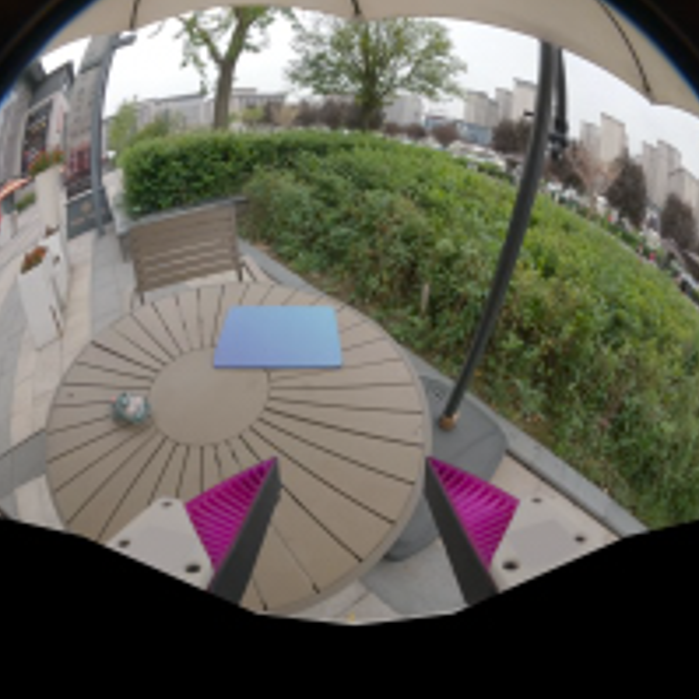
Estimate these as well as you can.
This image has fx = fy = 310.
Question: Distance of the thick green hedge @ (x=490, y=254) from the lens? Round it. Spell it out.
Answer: one hundred forty-eight centimetres

